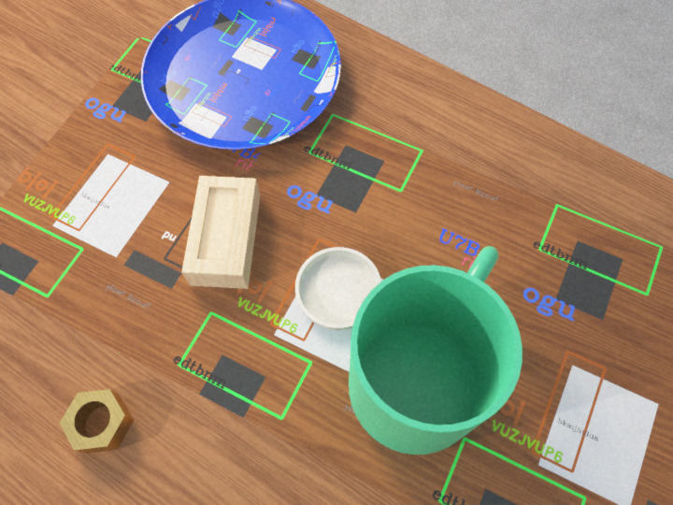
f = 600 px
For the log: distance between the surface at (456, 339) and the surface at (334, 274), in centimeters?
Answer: roughly 8.8 centimetres
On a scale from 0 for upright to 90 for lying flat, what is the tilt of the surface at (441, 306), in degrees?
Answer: roughly 0°
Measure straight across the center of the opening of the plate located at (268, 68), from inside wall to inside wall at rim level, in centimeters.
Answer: roughly 14.6 centimetres
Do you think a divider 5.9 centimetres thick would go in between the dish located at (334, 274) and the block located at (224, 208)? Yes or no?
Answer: no
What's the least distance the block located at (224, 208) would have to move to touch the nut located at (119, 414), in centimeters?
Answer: roughly 7.9 centimetres
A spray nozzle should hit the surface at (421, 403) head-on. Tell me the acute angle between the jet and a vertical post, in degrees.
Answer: roughly 0°
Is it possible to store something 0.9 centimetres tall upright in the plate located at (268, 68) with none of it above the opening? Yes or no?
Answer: yes
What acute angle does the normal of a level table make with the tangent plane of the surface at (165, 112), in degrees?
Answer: roughly 51°
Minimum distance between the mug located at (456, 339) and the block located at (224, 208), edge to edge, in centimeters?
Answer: roughly 8.3 centimetres
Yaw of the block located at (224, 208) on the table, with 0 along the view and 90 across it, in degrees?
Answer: roughly 5°
